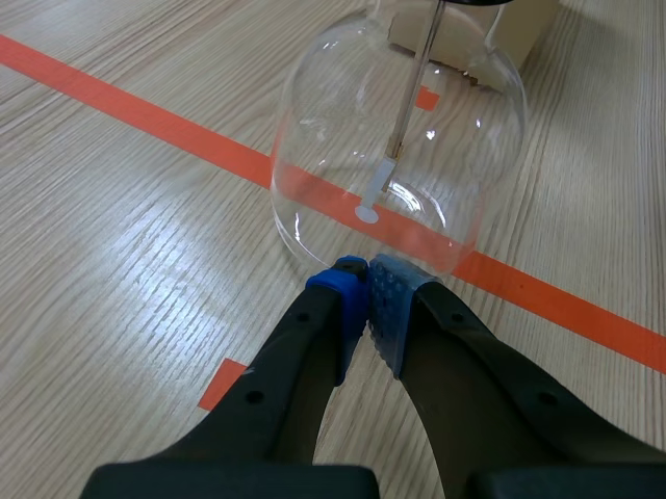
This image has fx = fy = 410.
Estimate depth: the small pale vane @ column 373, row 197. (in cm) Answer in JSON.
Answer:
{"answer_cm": 21.1}
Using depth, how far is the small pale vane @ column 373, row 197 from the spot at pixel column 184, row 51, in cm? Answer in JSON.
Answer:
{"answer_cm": 15.7}
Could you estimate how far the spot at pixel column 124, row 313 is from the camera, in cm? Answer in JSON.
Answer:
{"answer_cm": 16.2}
